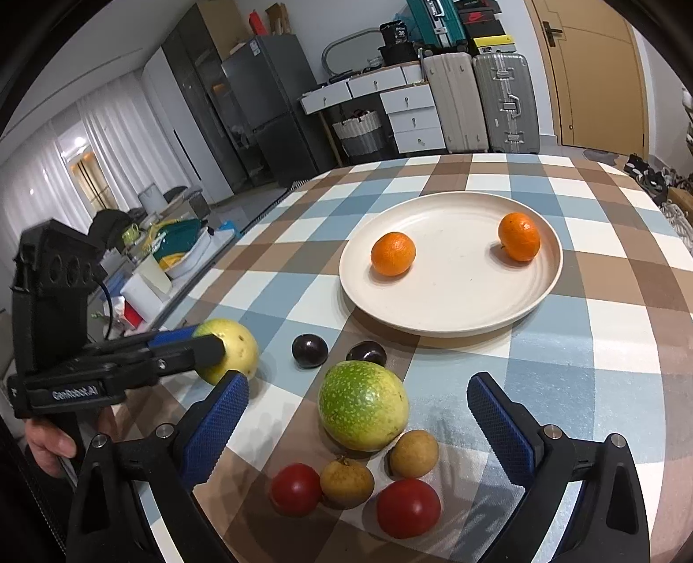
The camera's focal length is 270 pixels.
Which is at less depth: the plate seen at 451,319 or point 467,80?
The plate seen at 451,319.

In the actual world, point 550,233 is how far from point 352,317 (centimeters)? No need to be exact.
Roughly 19cm.

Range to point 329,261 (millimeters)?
Roughly 306mm.

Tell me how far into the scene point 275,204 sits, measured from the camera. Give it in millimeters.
Roughly 2084mm.

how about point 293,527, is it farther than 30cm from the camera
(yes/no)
No.

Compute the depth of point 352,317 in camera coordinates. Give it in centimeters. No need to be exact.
Roughly 23cm.

